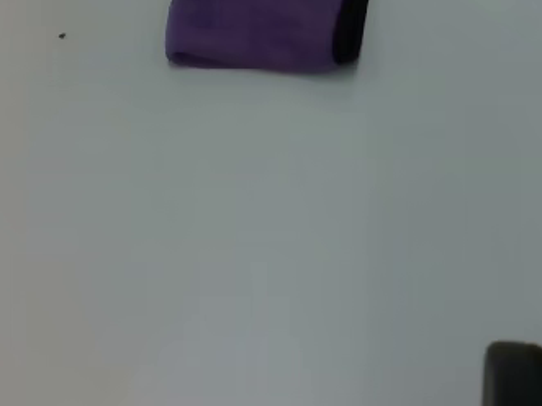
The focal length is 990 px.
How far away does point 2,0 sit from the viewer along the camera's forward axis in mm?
602

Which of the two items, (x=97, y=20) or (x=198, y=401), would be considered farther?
(x=97, y=20)

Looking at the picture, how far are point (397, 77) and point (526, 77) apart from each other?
71mm

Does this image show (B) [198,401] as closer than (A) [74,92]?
Yes

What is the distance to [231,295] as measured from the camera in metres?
0.502

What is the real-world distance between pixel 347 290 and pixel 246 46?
156 mm

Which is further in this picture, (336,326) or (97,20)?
(97,20)

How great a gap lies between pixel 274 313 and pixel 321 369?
0.037 meters

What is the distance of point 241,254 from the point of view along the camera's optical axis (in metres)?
0.512

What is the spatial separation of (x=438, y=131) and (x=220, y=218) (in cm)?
12.6

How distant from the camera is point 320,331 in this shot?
0.488m

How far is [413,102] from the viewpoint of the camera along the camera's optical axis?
543 millimetres

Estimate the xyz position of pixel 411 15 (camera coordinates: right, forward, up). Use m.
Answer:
(0.082, 0.570, 0.109)

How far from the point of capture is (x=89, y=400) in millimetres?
482

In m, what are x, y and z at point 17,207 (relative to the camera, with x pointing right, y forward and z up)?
(-0.133, 0.535, -0.002)

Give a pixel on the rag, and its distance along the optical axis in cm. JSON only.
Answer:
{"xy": [267, 0], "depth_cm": 57.0}

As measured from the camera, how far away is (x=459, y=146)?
0.527 metres

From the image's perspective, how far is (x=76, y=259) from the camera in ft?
1.700
